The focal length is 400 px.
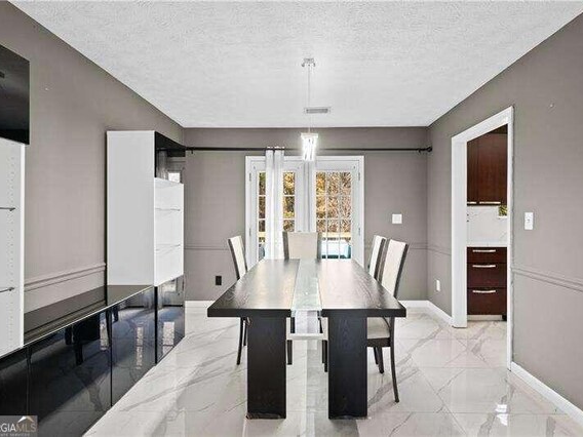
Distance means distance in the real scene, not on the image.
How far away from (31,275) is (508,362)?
11.8 ft

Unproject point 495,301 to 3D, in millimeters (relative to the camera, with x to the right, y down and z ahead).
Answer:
(2421, 982, 4724)

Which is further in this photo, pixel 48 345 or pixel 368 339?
pixel 368 339

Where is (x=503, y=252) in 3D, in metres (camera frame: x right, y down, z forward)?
(2.51, 0.41, 4.70)

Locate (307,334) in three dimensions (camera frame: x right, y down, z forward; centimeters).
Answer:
(11, 82, 282)

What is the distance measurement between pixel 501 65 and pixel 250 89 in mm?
2209

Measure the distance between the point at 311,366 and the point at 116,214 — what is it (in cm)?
209

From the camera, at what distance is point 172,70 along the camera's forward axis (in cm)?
342

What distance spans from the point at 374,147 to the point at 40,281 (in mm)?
4245

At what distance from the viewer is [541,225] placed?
9.36 feet

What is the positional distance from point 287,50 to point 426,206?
11.0ft

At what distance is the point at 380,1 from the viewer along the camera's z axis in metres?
2.33

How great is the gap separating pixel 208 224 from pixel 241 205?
525 millimetres

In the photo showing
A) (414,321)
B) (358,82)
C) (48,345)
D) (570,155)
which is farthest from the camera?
(414,321)

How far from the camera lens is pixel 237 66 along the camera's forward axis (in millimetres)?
3300

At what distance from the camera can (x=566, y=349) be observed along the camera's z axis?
2.58 meters

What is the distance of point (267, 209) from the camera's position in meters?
5.46

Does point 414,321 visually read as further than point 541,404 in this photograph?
Yes

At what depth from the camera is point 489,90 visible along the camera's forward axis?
3640mm

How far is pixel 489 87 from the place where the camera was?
3636 millimetres

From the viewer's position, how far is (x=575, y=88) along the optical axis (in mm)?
2503

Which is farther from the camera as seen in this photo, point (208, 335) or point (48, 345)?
point (208, 335)

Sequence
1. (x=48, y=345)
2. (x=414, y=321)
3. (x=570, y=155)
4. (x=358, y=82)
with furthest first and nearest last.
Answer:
(x=414, y=321), (x=358, y=82), (x=570, y=155), (x=48, y=345)
